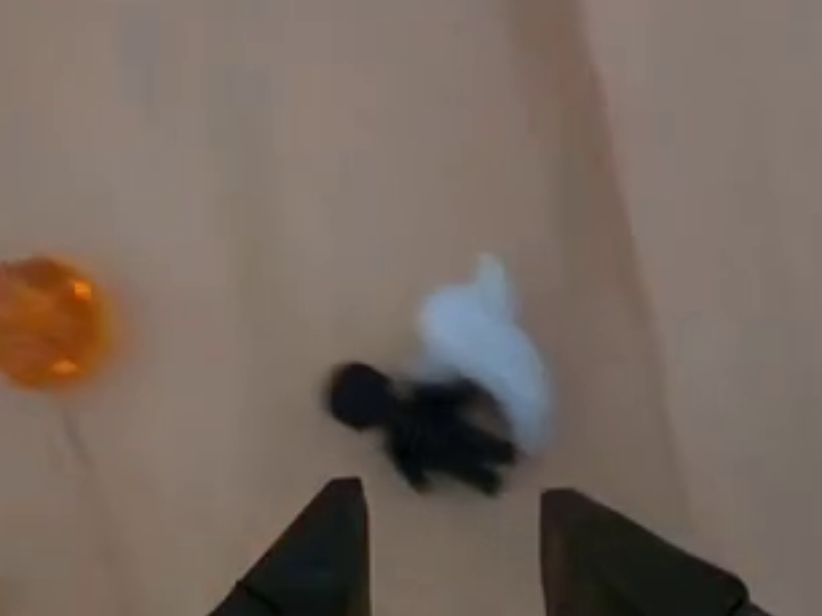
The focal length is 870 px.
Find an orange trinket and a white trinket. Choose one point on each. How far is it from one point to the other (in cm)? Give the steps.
Orange trinket: at (41, 320), depth ~ 15.3 cm
White trinket: at (488, 354), depth ~ 15.6 cm
Gap across the image ~ 8.0 cm
Depth gap = 15.6 - 15.3 = 0.3 cm
Total distance = sqrt(gap across the image**2 + depth gap**2) = sqrt(8.0**2 + 0.3**2) = 8.0 cm
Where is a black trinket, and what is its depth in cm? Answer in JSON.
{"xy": [419, 419], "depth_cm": 15.1}
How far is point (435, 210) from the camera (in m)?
0.16
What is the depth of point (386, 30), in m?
0.16
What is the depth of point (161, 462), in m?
0.16
